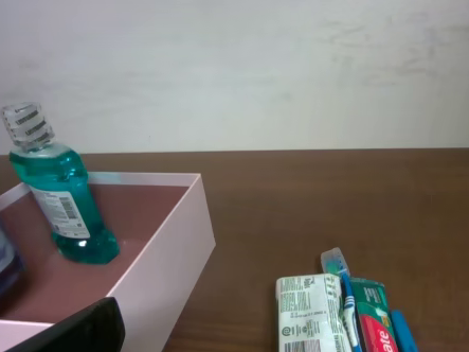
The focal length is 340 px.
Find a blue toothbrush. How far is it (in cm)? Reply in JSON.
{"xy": [334, 263], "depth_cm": 34.4}
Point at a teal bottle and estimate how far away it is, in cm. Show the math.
Position in the image: (49, 165)
Endpoints: (16, 105), (102, 263)
Span in the image = sqrt((102 - 16)**2 + (263 - 105)**2) = 180 px
Real span ~ 17.7 cm
Depth = focal length * real span / span in the image = 340 * 17.7 / 180 = 33.4 cm
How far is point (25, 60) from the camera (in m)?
0.61
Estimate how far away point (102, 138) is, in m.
0.67
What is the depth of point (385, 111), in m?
0.58
